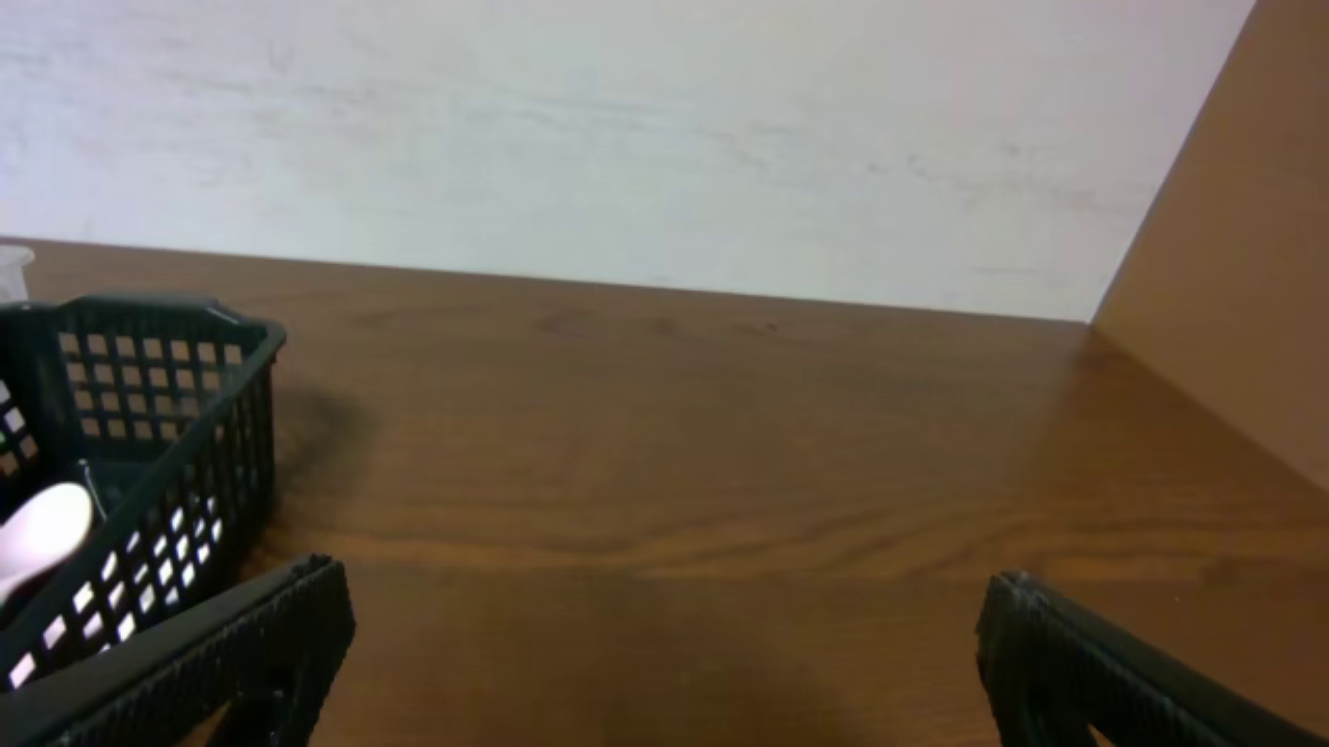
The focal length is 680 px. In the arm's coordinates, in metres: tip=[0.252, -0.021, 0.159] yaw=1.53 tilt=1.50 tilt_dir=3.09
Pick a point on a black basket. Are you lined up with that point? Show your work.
Black basket: pixel (136, 372)
Going straight down, the gripper lands: below the picture
Offset right in the picture ≈ -0.264 m
Offset up in the picture ≈ 0.235 m
Picture right, in the arm's axes = (cos(yaw), sin(yaw)) = (cos(1.53), sin(1.53)) = (0.041, 0.999)
Picture up, in the arm's axes = (-sin(yaw), cos(yaw)) = (-0.999, 0.041)
Move = offset right × picture right + offset up × picture up = -0.264 × (0.041, 0.999) + 0.235 × (-0.999, 0.041) = (-0.246, -0.254) m
Target = tip + move = (0.252, -0.021) + (-0.246, -0.254) = (0.006, -0.275) m
Length of the move = √((-0.246)² + (-0.254)²) = 0.354 m
Lined up (within 0.02 m)? 0.354 ≥ 0.02, so no
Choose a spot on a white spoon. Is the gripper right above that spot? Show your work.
White spoon: pixel (44, 532)
Going straight down, the gripper lands: below the picture
Offset right in the picture ≈ -0.253 m
Offset up in the picture ≈ 0.150 m
Picture right, in the arm's axes = (cos(yaw), sin(yaw)) = (cos(1.53), sin(1.53)) = (0.041, 0.999)
Picture up, in the arm's axes = (-sin(yaw), cos(yaw)) = (-0.999, 0.041)
Move = offset right × picture right + offset up × picture up = -0.253 × (0.041, 0.999) + 0.150 × (-0.999, 0.041) = (-0.160, -0.247) m
Target = tip + move = (0.252, -0.021) + (-0.160, -0.247) = (0.092, -0.268) m
Length of the move = √((-0.160)² + (-0.247)²) = 0.294 m
Lined up (within 0.02 m)? 0.294 ≥ 0.02, so no
